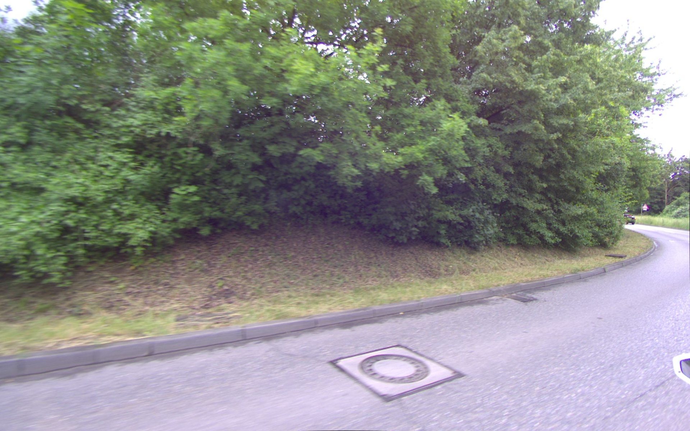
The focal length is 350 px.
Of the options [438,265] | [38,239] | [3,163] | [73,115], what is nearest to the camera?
[38,239]

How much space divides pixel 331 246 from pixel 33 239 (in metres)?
4.96

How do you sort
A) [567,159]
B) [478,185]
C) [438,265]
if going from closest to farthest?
[438,265]
[478,185]
[567,159]

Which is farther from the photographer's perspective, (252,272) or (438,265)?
(438,265)

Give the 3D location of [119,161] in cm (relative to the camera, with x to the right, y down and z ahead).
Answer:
(-376, -90, 583)

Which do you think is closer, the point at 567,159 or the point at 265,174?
the point at 265,174

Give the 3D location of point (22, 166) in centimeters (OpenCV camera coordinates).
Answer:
(-467, -71, 509)

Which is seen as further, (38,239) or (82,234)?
(82,234)

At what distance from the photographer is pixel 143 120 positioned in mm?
6063

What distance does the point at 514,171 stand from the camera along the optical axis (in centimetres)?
1145

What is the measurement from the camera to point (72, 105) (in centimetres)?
634

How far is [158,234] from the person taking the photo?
595 centimetres

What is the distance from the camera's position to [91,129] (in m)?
6.28

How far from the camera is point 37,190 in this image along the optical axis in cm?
512

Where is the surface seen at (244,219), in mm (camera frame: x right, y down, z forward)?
(-2075, 24, 7097)

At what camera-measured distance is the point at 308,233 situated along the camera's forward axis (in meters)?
8.05

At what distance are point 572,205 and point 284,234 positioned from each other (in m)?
9.71

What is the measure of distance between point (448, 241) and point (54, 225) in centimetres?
850

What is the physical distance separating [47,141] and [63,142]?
230 millimetres

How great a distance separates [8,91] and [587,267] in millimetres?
13404

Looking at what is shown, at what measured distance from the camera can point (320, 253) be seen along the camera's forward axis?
24.9 feet

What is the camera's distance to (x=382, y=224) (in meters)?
9.15

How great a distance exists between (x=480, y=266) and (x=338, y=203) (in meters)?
4.12
